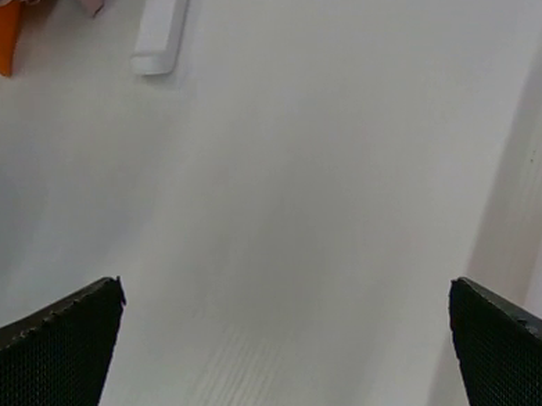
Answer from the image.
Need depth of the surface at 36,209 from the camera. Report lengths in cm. 43.8 centimetres
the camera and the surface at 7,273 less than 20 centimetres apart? no
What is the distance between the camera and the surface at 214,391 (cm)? 37.0 centimetres
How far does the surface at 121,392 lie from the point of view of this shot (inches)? 14.9 inches
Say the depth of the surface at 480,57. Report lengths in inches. 17.0 inches
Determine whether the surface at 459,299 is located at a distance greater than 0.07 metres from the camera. yes
